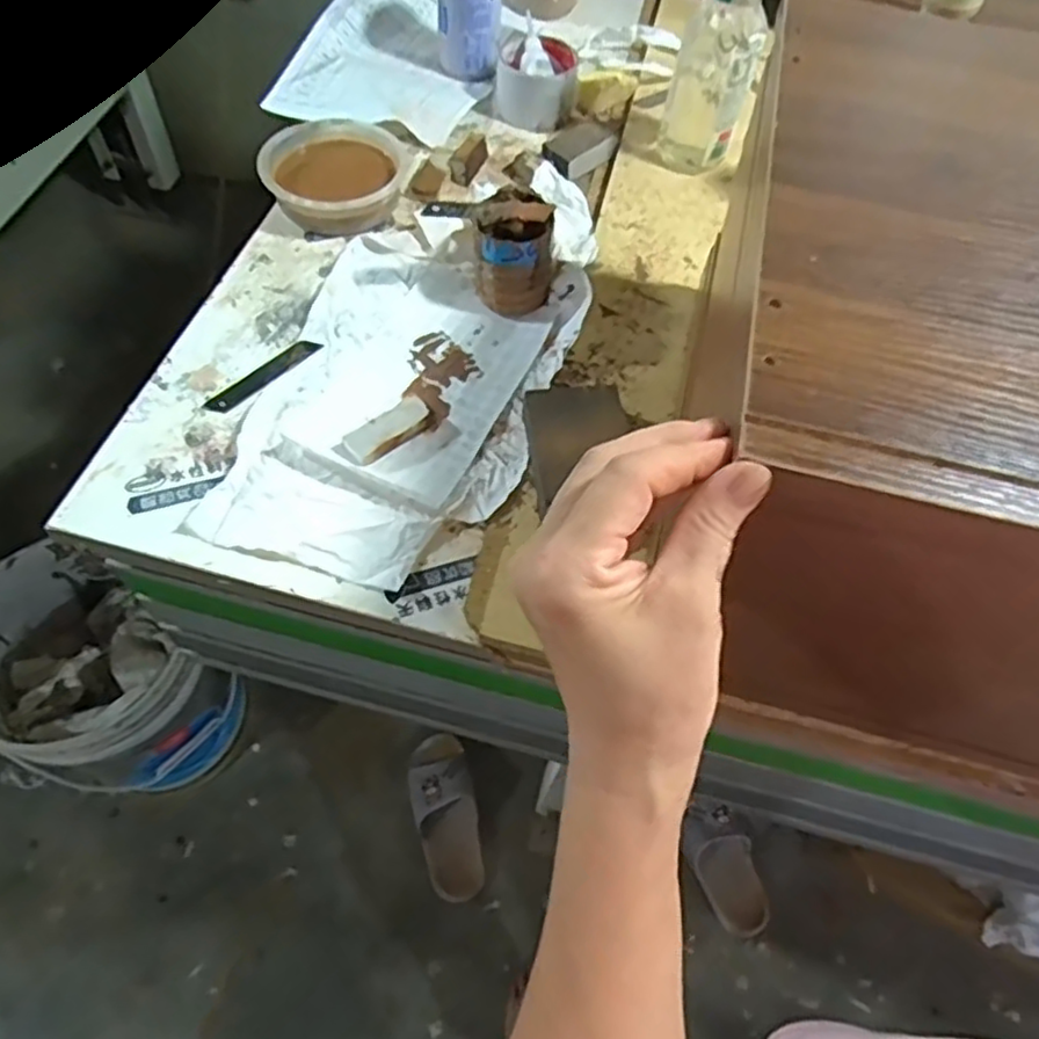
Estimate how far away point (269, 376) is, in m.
0.59
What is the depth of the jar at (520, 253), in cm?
62.1
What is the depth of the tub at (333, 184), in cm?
68.8
